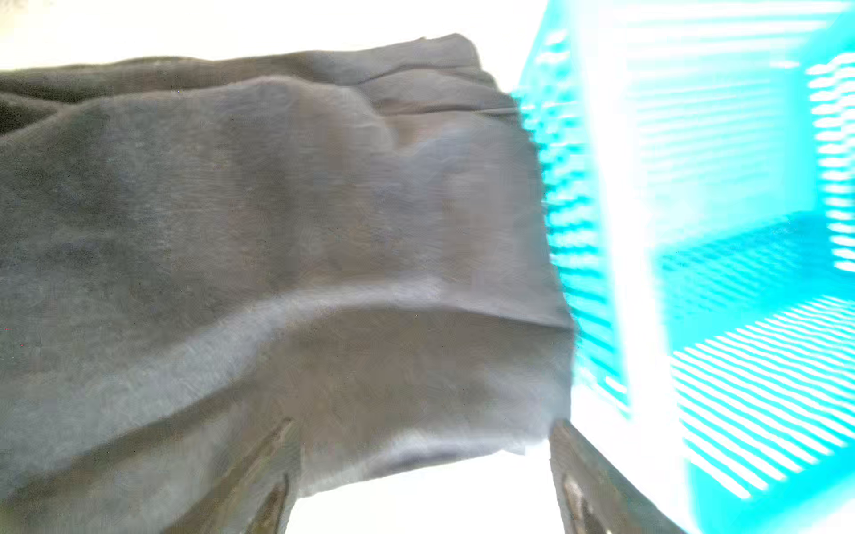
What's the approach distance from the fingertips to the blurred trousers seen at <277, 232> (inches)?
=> 2.7in.
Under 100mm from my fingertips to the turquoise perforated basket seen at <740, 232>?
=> No.
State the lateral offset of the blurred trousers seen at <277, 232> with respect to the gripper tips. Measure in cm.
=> Left: 6.7cm.
